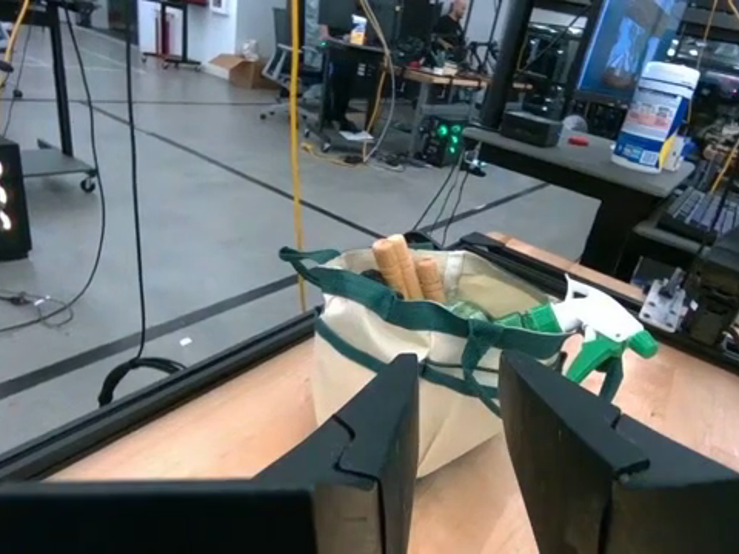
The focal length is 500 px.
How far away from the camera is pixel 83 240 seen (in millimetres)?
2381

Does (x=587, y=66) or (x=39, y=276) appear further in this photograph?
(x=39, y=276)

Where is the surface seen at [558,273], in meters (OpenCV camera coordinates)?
(0.303, -0.006, 0.777)

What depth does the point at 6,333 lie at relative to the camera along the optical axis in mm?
1736

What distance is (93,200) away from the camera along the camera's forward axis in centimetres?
276.8

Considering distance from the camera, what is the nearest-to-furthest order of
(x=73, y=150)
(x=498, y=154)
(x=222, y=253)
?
1. (x=498, y=154)
2. (x=222, y=253)
3. (x=73, y=150)

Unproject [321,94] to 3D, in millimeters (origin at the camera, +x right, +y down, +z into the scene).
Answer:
(-440, -1702, 4706)

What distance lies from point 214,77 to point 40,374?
5.554 m

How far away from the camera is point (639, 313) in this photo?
2.280 ft

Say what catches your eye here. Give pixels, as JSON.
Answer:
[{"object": "white nozzle", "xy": [590, 330]}]

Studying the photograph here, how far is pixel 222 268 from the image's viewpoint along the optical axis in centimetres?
236.5

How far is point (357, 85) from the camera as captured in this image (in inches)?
184.92

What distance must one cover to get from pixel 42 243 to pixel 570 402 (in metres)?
2.661

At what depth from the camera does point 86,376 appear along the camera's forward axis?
1615 millimetres

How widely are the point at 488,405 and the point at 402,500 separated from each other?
28.8cm

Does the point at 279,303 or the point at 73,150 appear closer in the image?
the point at 279,303

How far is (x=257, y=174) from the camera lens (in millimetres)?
3610

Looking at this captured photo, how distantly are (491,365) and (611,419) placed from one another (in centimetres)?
27.0
